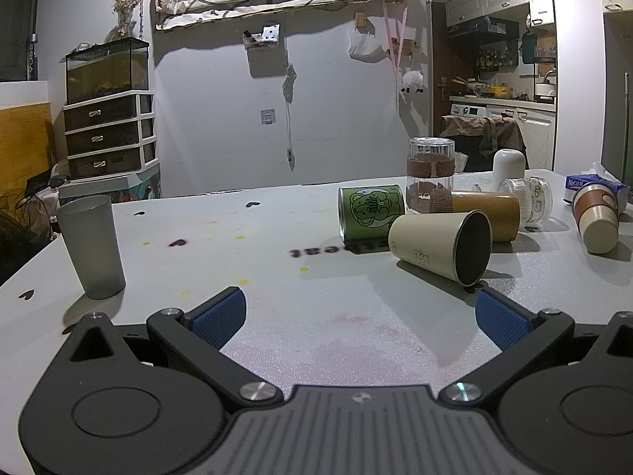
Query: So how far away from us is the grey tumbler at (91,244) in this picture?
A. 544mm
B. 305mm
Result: B
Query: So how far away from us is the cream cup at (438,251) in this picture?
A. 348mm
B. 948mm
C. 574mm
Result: A
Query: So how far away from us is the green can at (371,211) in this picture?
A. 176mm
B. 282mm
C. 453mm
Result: C
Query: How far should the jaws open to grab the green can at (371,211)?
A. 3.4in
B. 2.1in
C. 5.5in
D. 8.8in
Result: A
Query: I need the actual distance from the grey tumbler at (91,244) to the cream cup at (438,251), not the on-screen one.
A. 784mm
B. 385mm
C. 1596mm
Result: B
